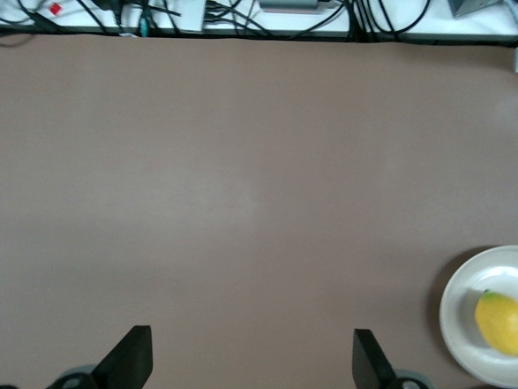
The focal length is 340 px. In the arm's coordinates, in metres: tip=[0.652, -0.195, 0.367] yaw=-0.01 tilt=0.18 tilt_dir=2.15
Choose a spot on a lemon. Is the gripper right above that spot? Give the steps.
Lemon: at (506, 326)
Where the gripper would land: (292, 270)
Offset right in the image ≈ 0.275 m
Offset up in the image ≈ -0.066 m
Image right, in the arm's axes = (cos(yaw), sin(yaw)) = (cos(-0.01), sin(-0.01)) = (1.000, -0.010)
Image up, in the arm's axes = (-sin(yaw), cos(yaw)) = (0.010, 1.000)
Move = offset right × image right + offset up × image up = 0.275 × (1.000, -0.010) + (-0.066) × (0.010, 1.000) = (0.274, -0.069) m
Target = tip + move = (0.652, -0.195) + (0.274, -0.069) = (0.926, -0.264) m
Length of the move = √(0.274² + (-0.069)²) = 0.283 m
Lined up (within 0.02 m)? 0.283 ≥ 0.02, so no
